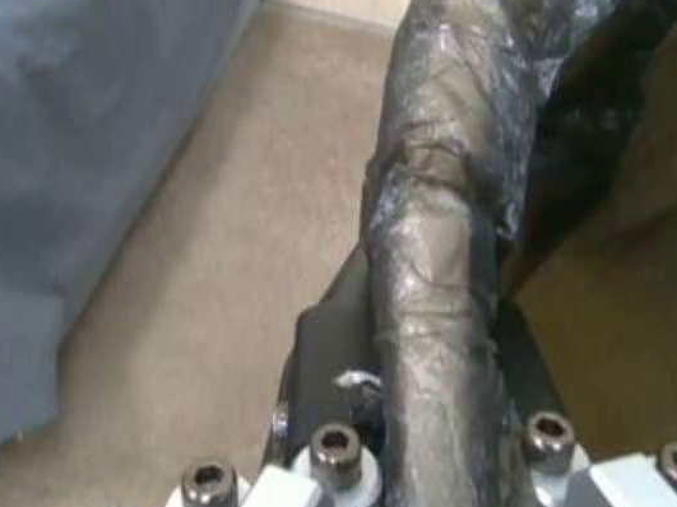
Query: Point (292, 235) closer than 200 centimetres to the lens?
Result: yes
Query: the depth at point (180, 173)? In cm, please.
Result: 80.4 centimetres
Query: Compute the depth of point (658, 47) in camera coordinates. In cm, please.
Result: 18.2 centimetres
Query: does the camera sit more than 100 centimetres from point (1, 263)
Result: no
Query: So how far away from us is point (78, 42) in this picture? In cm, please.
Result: 48.9 centimetres
